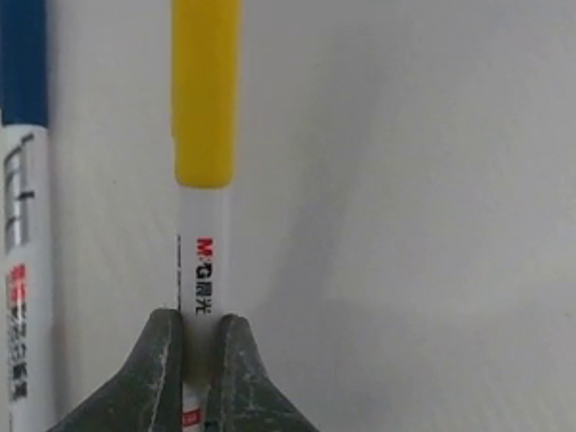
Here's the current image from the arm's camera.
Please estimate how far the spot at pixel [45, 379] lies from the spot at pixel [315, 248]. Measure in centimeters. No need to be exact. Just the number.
7
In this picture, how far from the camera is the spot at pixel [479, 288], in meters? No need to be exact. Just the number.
0.18
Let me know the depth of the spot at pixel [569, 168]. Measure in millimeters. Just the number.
181
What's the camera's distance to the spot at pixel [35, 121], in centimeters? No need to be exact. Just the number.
17
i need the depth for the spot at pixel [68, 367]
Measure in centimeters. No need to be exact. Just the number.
17
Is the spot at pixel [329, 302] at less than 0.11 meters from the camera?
No
